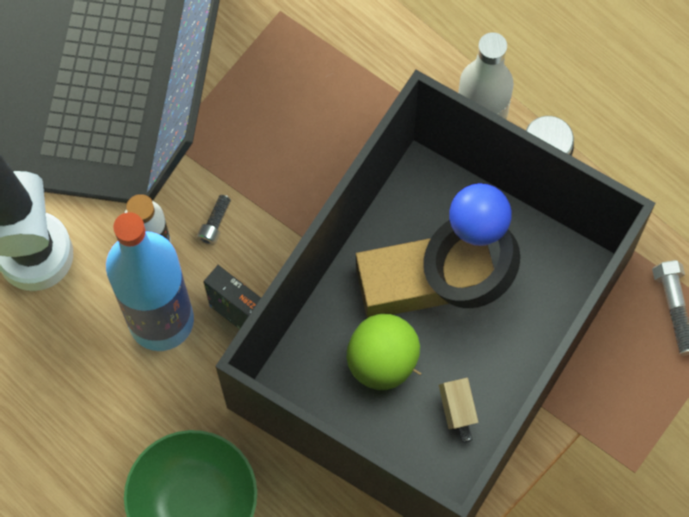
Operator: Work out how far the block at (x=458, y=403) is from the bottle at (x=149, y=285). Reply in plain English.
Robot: ~0.37 m
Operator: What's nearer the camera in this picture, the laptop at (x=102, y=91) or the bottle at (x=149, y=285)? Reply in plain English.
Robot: The bottle, it seems.
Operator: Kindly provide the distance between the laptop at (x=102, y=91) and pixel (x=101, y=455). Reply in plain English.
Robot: The distance is about 0.44 m.
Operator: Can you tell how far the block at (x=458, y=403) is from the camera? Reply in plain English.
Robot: Roughly 1.89 m from the viewpoint.
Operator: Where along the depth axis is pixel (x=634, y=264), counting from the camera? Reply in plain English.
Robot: It's 2.00 m away.
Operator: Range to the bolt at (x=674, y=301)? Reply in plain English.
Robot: The camera is 1.96 m from the bolt at (x=674, y=301).
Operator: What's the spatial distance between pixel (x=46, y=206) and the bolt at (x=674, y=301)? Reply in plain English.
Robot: About 0.74 m apart.
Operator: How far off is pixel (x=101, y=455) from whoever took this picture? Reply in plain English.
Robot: The camera is 1.93 m from pixel (x=101, y=455).
